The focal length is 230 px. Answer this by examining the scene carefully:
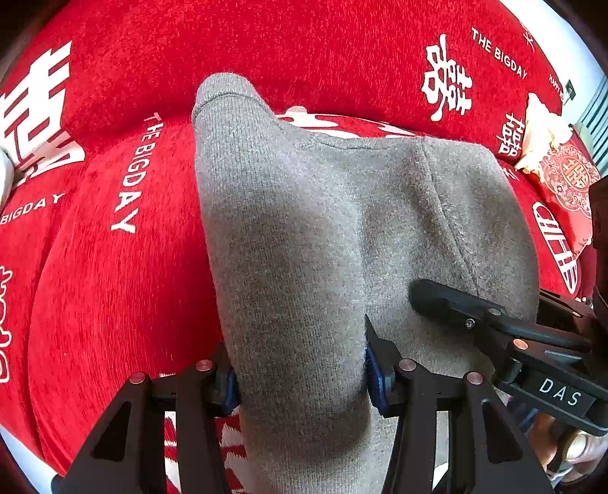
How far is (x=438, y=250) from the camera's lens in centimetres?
11.9

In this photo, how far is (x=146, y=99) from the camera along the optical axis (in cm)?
23.2

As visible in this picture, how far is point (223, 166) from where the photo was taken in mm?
86

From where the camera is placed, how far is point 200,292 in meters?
0.158

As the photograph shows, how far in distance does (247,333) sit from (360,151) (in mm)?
138

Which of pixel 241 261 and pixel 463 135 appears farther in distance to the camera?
pixel 463 135

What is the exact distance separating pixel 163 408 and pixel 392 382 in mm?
82

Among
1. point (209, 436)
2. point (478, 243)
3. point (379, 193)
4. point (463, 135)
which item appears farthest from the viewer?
point (463, 135)

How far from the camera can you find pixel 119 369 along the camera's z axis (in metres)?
0.117

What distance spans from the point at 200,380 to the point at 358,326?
63 millimetres

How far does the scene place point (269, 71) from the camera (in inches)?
10.24

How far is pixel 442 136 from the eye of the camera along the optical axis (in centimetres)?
42.3

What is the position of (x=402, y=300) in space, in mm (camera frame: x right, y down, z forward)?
(51, 22, 115)

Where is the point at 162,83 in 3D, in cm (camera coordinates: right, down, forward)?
(-21.1, -25.7, 22.0)

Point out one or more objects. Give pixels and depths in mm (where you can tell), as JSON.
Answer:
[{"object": "red sofa cover", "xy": [106, 289], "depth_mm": 142}, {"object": "red patterned cushion", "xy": [566, 182]}, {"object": "grey knit garment", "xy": [327, 228], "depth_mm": 97}]

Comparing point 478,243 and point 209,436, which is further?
point 478,243

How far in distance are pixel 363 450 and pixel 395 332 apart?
60 millimetres

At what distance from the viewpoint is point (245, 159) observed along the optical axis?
8.7cm
